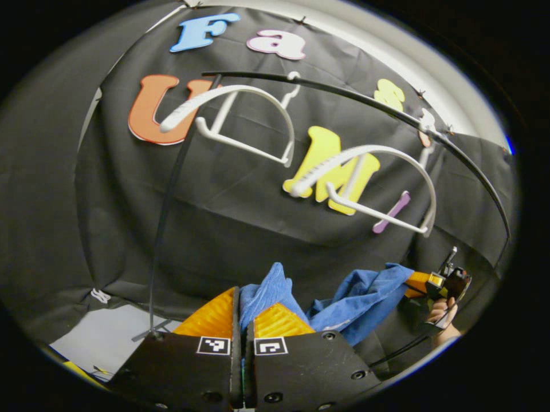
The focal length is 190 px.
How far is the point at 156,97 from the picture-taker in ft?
1.29

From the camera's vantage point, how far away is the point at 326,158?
0.59m

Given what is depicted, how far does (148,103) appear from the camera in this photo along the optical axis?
0.39 meters

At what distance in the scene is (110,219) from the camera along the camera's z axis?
516 mm

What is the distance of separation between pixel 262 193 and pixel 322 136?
0.30 m

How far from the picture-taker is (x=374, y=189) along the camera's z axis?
27.13 inches

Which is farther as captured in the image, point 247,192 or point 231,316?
point 247,192

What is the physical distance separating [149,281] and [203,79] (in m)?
1.05

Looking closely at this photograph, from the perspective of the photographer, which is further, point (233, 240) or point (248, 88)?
point (233, 240)

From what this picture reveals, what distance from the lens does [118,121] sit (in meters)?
0.38

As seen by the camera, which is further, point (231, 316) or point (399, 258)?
point (399, 258)

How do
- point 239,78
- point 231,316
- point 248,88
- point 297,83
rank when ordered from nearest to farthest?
1. point 231,316
2. point 248,88
3. point 297,83
4. point 239,78

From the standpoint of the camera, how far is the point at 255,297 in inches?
4.15

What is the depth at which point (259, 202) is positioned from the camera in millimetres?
606

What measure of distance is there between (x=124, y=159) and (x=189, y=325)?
0.64 m

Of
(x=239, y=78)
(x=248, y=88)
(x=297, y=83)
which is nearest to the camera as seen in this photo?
(x=248, y=88)

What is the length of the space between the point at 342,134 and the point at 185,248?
76.2cm

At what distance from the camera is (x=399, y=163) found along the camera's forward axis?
66.0 cm

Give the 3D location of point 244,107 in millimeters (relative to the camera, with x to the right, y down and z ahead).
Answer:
(-82, -353, 493)

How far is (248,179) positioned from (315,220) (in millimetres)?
304

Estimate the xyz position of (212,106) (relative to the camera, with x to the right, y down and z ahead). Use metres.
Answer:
(-0.178, -0.356, 0.466)

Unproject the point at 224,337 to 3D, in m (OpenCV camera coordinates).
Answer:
(-0.021, 0.073, 0.065)

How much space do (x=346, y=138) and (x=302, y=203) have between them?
326 mm
